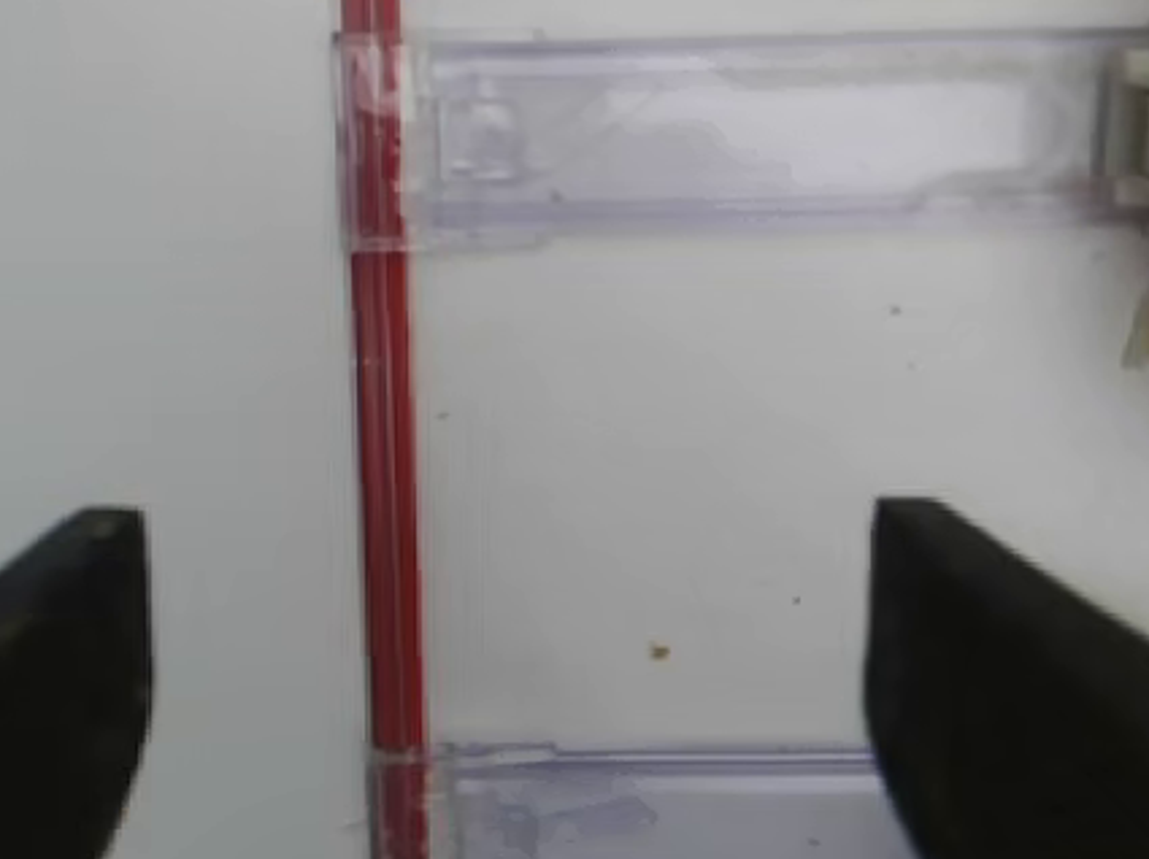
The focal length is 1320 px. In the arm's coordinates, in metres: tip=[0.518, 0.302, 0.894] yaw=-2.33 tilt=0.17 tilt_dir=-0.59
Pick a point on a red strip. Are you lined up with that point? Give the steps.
Red strip: at (369, 328)
Spot straight below the gripper: (518, 300)
Gap right in the image ≈ -0.028 m
Gap up in the image ≈ -0.006 m
Image right, in the arm's axes = (cos(yaw), sin(yaw)) = (cos(-2.33), sin(-2.33)) = (-0.688, -0.725)
Image up, in the arm's axes = (-sin(yaw), cos(yaw)) = (0.725, -0.688)
Move = gap right × image right + gap up × image up = -0.028 × (-0.688, -0.725) + (-0.006) × (0.725, -0.688) = (0.015, 0.024) m
Goal = tip + move = (0.518, 0.302) + (0.015, 0.024) = (0.533, 0.326) m
Distance to move = √(0.015² + 0.024²) = 0.028 m
Lined up (within 0.02 m)? 0.028 ≥ 0.02, so no
